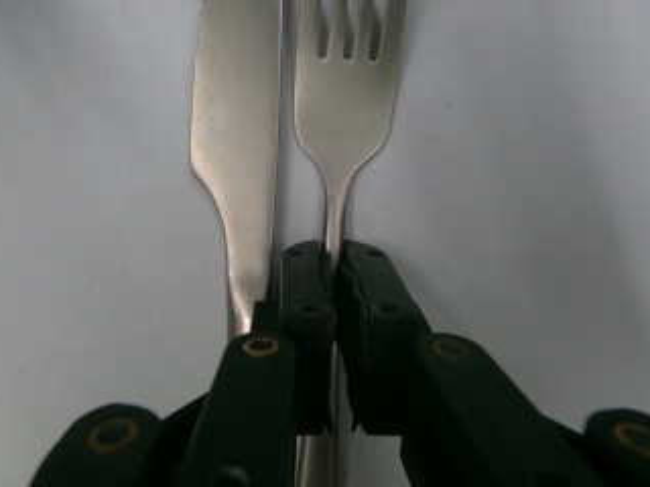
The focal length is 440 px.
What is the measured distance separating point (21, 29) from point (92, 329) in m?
0.076

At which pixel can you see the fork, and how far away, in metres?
(346,96), 0.104 metres

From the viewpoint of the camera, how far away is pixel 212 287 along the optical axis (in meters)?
0.107

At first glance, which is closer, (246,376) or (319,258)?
(246,376)

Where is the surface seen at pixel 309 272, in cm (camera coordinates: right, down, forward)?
(-0.3, 0.5, 8.1)

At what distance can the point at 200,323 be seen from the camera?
10.8cm

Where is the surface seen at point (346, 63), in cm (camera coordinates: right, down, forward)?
(0.5, -4.2, 10.3)

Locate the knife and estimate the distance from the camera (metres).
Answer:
(236, 153), 0.104 metres

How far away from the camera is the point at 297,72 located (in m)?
0.104

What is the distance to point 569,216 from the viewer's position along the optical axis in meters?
0.110

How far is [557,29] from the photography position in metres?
0.106

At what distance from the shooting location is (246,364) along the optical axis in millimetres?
63

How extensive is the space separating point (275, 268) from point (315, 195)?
0.066 feet

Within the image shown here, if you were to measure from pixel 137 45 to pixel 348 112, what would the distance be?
0.174ft

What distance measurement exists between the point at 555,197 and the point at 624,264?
23 mm

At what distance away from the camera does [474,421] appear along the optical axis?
0.055m

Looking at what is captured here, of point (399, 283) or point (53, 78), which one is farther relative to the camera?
point (53, 78)

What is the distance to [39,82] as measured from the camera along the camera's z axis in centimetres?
10.2

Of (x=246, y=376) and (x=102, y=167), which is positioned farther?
(x=102, y=167)
